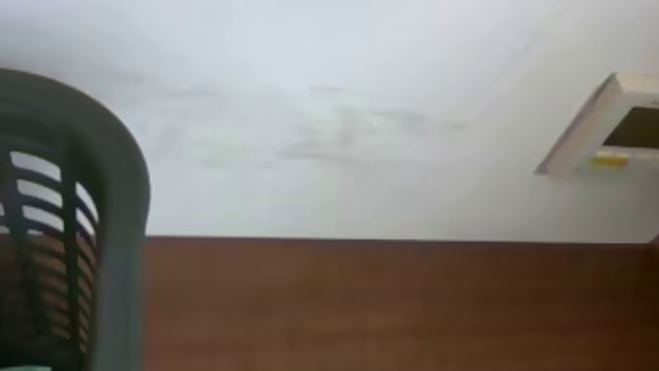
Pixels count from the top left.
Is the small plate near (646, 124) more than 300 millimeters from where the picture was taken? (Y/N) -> Y.
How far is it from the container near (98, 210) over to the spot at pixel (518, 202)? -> 411 millimeters.
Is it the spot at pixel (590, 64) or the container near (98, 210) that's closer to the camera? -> The container near (98, 210).
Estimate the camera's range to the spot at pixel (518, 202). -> 617 millimeters.
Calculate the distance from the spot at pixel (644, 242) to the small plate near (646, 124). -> 267 millimeters.
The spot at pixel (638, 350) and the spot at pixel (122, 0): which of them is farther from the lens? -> The spot at pixel (638, 350).
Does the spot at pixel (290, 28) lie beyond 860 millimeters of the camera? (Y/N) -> N.
